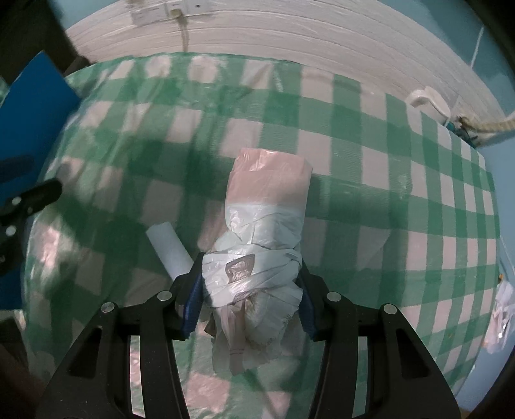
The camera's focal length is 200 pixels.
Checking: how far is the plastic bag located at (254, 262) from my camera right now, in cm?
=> 8.5cm
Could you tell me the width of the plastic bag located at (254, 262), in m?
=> 0.046m
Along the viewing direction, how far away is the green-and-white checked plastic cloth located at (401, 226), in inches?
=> 5.3in
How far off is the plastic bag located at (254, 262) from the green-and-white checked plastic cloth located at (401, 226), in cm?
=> 14.0cm
